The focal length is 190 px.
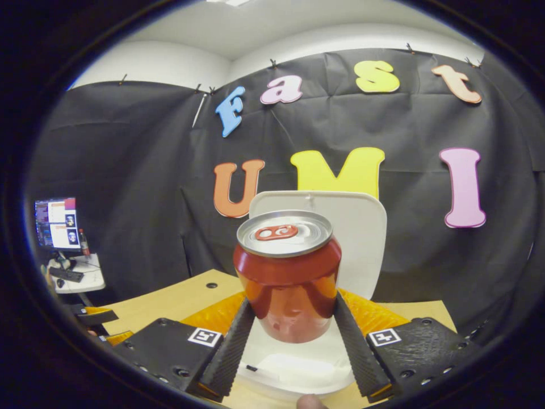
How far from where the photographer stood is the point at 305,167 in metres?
0.669

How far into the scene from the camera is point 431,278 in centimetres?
38.7

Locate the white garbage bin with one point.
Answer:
[294,366]

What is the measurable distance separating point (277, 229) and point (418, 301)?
2.459 feet

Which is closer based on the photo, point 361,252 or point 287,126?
point 361,252

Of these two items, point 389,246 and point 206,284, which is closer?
point 389,246

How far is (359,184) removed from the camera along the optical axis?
55.5 centimetres

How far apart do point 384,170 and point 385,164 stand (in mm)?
23

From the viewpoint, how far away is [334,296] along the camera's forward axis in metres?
0.099

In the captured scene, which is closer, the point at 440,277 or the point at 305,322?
the point at 305,322

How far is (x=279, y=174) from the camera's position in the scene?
0.740 meters

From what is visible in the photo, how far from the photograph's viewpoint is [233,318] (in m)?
0.088

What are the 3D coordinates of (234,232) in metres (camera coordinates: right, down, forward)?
(-0.189, 0.155, 0.869)

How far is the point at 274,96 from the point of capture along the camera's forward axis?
0.753m

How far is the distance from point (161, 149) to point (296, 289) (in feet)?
3.973

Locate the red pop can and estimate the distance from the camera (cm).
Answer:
(287, 276), 7.7 cm

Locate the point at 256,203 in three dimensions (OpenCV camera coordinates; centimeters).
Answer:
(-2.3, -0.2, 26.0)

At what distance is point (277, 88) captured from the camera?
74.5cm

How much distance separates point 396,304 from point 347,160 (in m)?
0.658
